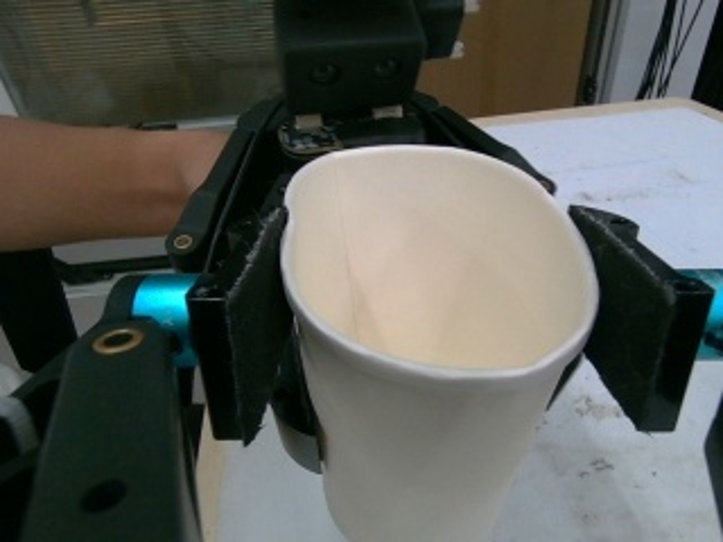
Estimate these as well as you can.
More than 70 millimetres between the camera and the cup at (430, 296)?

Yes

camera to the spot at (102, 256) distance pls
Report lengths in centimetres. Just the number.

147.5

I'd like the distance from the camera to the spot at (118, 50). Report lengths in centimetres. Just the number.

157.2

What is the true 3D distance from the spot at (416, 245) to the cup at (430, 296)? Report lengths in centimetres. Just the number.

1.4

